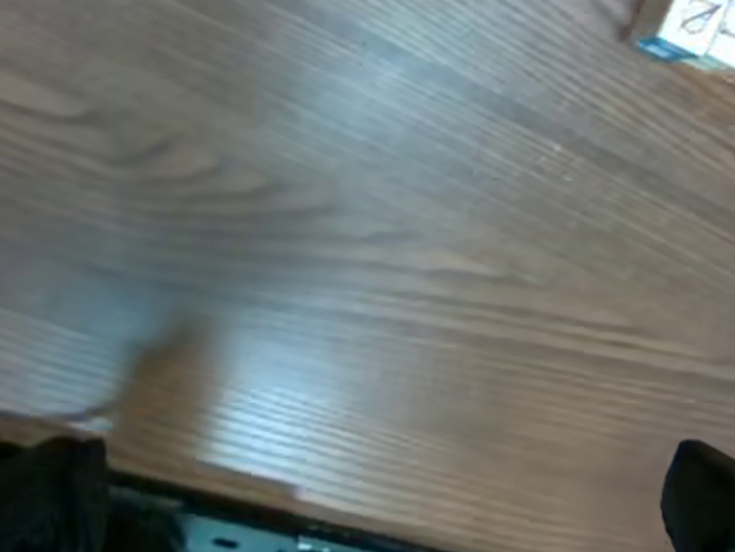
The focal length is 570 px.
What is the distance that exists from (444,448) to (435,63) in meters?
0.243

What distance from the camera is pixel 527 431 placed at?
387 millimetres

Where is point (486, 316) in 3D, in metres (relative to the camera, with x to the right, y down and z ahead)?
(0.075, 0.026, 0.356)

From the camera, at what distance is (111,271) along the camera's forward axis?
0.308m

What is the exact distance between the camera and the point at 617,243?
35.7cm

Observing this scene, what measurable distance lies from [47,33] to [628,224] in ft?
1.120

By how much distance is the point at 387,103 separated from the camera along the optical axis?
0.307 metres

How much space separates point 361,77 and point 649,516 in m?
0.386

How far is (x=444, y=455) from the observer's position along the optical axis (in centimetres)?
38.1

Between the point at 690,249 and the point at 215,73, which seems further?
the point at 690,249

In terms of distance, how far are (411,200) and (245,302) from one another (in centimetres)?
11.3

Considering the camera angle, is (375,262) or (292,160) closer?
(292,160)

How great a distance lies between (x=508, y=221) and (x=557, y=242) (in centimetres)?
3.6

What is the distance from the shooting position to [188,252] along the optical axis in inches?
12.29

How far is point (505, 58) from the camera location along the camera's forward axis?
311mm

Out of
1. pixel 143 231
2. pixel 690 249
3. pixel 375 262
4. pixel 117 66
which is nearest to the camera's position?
pixel 117 66

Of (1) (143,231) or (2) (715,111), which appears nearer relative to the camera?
(1) (143,231)

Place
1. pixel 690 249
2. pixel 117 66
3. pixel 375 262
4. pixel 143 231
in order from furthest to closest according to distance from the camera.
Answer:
pixel 690 249, pixel 375 262, pixel 143 231, pixel 117 66

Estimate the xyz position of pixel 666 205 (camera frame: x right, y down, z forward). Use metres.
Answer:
(0.189, -0.044, 0.355)

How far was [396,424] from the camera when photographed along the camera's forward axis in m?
0.368

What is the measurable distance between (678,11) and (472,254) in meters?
0.166

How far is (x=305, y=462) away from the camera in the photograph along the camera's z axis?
1.196 ft

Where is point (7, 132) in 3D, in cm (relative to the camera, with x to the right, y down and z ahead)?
(-18.1, -7.2, 27.9)
